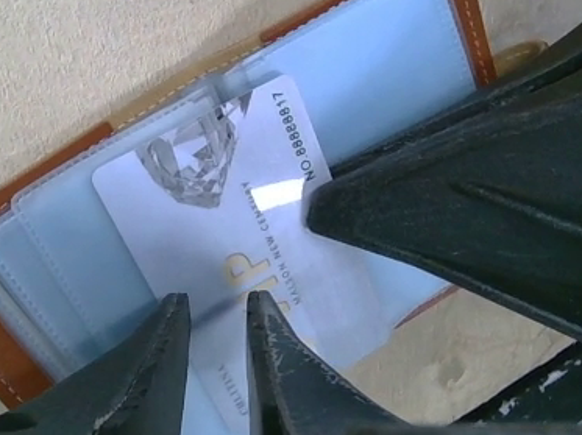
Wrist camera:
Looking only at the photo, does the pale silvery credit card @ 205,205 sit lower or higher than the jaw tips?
The pale silvery credit card @ 205,205 is higher in the photo.
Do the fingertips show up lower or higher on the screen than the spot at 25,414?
In the frame, the fingertips appear higher than the spot at 25,414.
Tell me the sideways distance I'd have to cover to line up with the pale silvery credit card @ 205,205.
It's 0.1 inches to the left.
